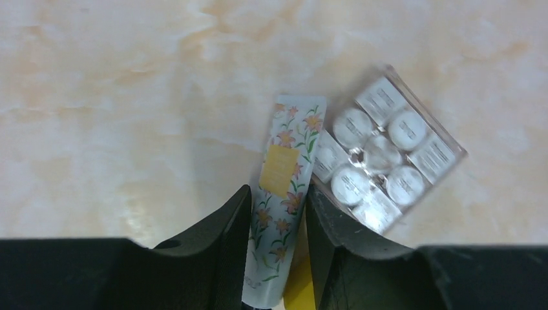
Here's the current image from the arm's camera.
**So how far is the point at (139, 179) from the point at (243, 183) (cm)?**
5.5 cm

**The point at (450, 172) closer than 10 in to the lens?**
yes

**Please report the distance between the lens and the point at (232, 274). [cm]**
8.9 cm

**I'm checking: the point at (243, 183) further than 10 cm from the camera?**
yes

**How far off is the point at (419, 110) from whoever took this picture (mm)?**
155 mm

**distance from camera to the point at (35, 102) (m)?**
0.143 m

